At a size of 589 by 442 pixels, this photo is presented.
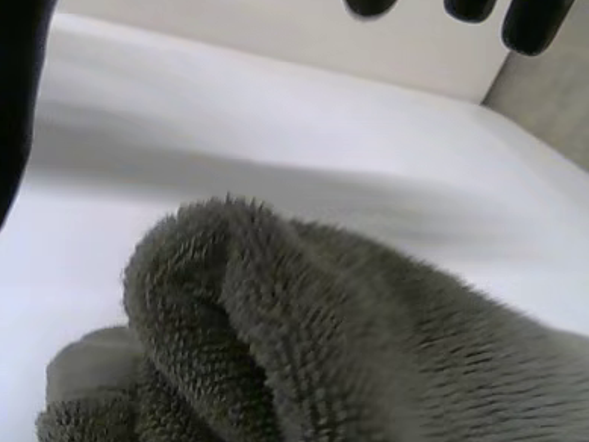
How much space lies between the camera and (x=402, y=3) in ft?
2.428

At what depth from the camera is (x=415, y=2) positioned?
749mm

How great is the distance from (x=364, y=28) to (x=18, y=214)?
0.548m

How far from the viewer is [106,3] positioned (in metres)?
0.597

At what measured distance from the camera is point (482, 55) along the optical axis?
0.858m

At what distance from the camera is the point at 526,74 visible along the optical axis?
33.95 inches

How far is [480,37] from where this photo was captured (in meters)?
0.835

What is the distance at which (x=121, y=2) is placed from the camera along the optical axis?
601 millimetres

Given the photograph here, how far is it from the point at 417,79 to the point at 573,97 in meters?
0.210

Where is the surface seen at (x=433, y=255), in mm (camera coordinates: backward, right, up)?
(-415, 96, -23)

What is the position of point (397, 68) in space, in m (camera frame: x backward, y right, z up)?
(-0.805, 0.141, 0.208)

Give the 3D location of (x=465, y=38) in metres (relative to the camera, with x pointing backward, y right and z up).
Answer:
(-0.823, 0.241, 0.257)

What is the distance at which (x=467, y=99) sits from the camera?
89.6 centimetres

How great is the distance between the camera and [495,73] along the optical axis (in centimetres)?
89.2
